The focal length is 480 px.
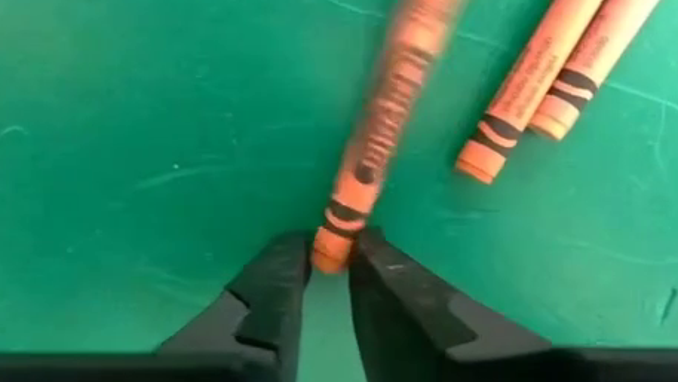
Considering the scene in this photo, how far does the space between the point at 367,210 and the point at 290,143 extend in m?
0.022

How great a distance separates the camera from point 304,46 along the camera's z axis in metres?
0.096

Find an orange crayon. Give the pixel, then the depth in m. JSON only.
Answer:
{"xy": [401, 85], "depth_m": 0.101}

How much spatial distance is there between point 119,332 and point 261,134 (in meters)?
0.053

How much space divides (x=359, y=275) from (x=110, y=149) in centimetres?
5.6

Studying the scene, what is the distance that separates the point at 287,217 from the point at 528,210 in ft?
0.178

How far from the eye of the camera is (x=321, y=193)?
0.338 feet

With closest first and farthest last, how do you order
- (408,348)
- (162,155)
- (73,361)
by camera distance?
(73,361) < (408,348) < (162,155)

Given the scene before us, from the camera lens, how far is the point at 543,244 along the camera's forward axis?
115mm

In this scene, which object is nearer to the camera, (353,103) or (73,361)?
(73,361)

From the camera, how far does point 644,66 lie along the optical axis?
0.110 metres

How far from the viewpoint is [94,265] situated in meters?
0.097

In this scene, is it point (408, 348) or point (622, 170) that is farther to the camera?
point (622, 170)

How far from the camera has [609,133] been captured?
0.112m

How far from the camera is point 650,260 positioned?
121 mm

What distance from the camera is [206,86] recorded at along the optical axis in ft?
0.308

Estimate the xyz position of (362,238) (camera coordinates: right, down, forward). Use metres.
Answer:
(0.005, 0.010, 0.101)

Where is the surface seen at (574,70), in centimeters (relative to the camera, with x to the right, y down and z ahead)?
(4.8, -2.5, 10.2)
